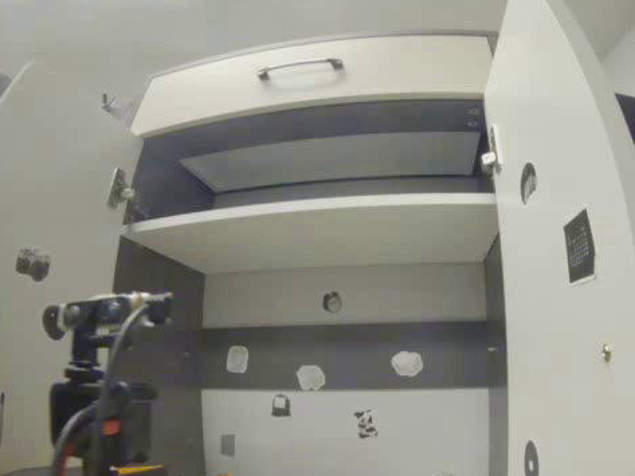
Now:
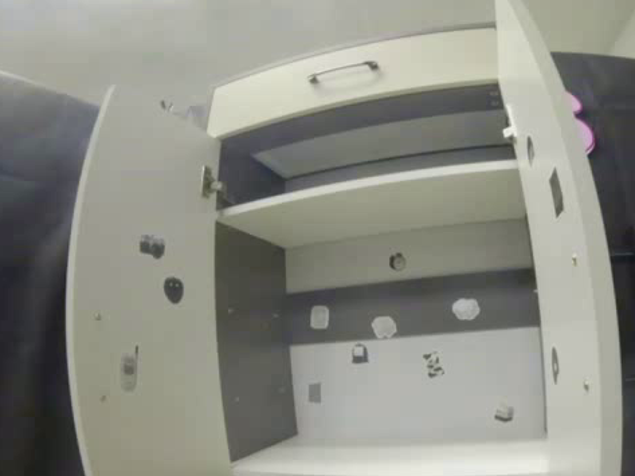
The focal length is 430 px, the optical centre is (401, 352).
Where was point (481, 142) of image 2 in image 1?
[447, 170]
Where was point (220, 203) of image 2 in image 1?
[130, 215]
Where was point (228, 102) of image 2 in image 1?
[162, 95]
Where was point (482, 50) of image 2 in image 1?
[465, 60]
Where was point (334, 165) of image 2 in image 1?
[273, 182]
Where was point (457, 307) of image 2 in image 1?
[397, 361]
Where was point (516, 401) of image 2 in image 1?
[458, 469]
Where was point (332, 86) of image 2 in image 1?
[284, 84]
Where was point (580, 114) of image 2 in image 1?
hidden
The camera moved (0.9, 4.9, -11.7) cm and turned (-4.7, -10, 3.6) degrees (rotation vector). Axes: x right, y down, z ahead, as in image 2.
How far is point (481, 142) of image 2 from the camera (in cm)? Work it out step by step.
Same point in image 1: (447, 170)
Lens distortion: too large to triangulate
Depth by eye ≈ 74.8 cm
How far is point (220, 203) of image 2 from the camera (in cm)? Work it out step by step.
Same point in image 1: (130, 215)
Lens distortion: too large to triangulate
Depth by eye ≈ 63.1 cm
